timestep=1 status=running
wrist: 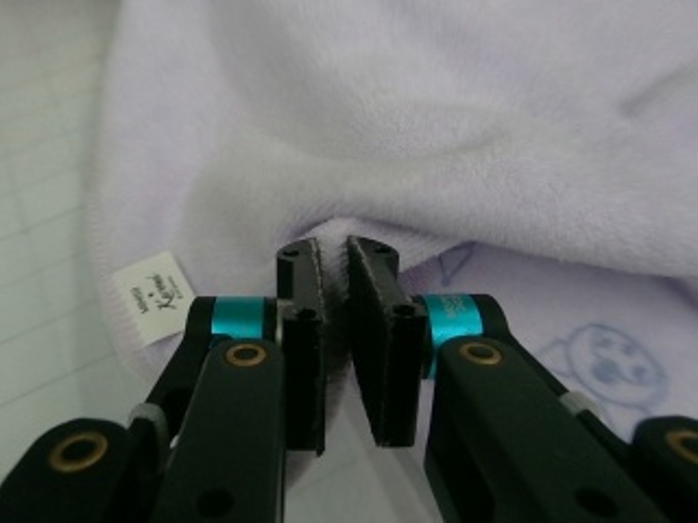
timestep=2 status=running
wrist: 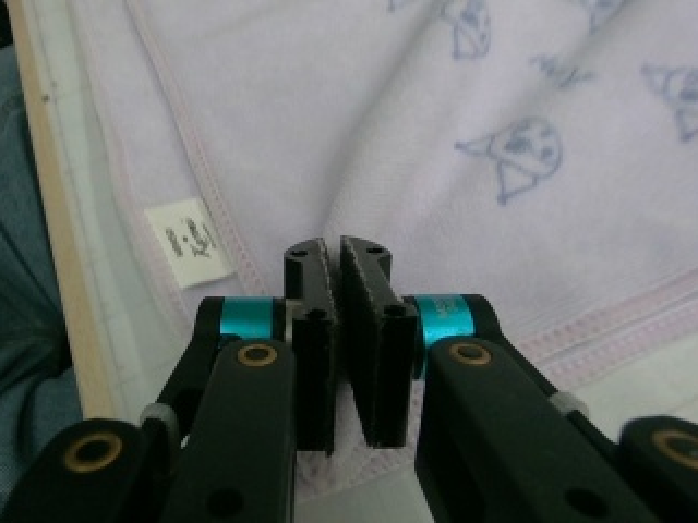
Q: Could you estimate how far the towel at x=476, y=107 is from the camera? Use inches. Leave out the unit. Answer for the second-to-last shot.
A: 6.4
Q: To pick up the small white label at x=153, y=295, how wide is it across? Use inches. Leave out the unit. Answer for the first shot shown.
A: 0.7
